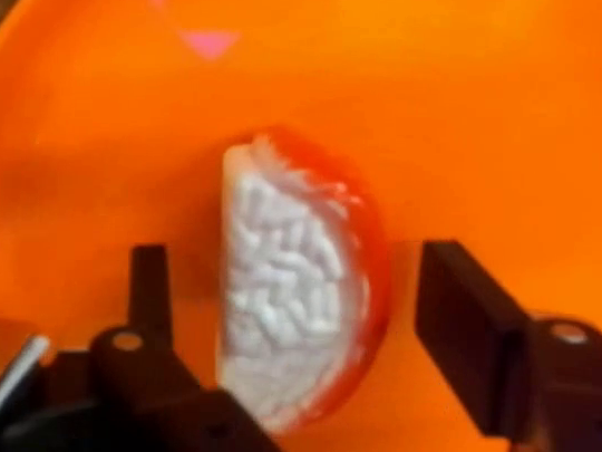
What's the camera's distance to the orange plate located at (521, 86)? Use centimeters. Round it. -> Somewhere near 18 centimeters.
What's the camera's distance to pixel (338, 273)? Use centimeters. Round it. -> Somewhere near 16 centimeters.
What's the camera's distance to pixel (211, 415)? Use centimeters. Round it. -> Somewhere near 10 centimeters.
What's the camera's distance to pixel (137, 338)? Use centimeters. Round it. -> Somewhere near 12 centimeters.
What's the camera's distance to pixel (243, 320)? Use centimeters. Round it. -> Somewhere near 16 centimeters.
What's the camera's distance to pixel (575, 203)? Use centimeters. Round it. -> Somewhere near 20 centimeters.
